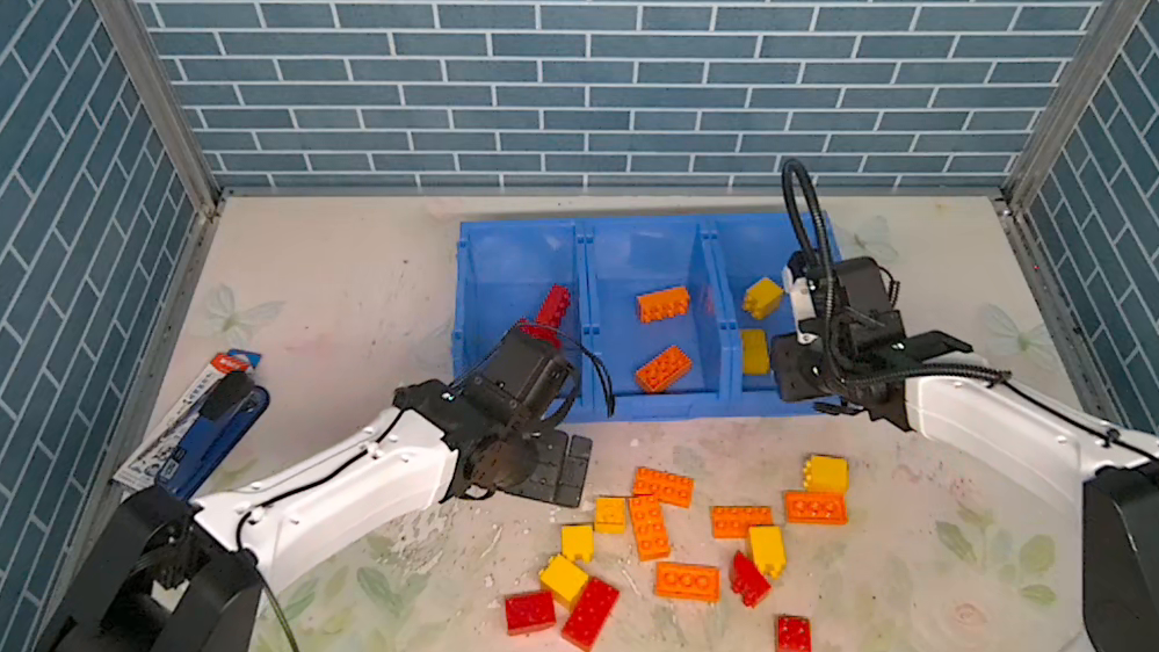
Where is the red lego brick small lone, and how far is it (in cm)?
(791, 636), 83.6 cm
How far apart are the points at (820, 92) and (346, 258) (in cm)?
68.3
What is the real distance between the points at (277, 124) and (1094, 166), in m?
1.101
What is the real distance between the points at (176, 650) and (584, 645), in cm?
49.5
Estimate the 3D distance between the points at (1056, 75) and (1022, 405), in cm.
73.6
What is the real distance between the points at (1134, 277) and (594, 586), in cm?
74.9
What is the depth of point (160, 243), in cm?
117.7
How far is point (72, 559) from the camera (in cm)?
94.5
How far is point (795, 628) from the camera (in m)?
0.849
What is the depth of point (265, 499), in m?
0.498
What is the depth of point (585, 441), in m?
0.816
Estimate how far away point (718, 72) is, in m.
1.120
